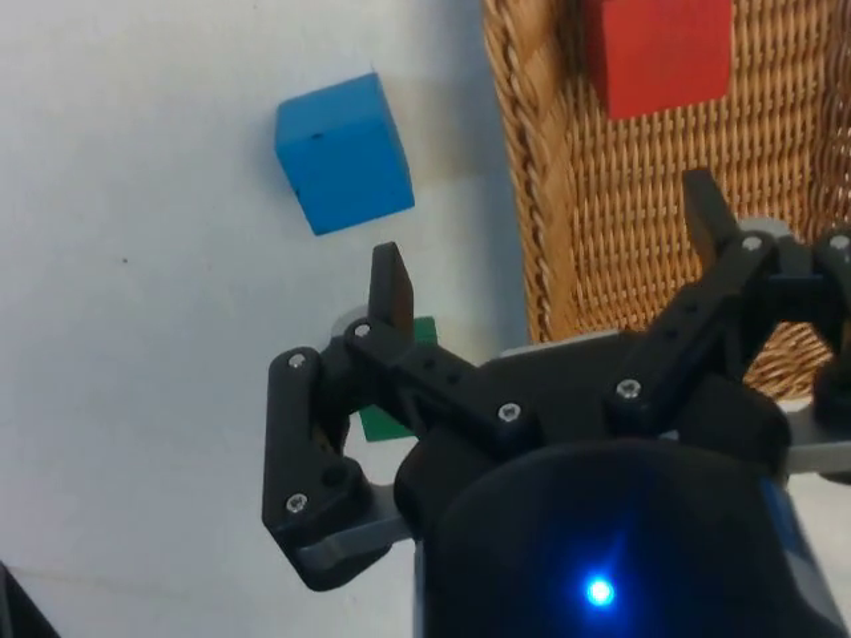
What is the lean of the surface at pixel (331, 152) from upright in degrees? around 88°
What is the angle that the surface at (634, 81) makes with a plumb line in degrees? around 85°
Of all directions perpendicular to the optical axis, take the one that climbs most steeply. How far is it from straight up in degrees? around 52°
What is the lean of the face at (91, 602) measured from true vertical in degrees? around 90°
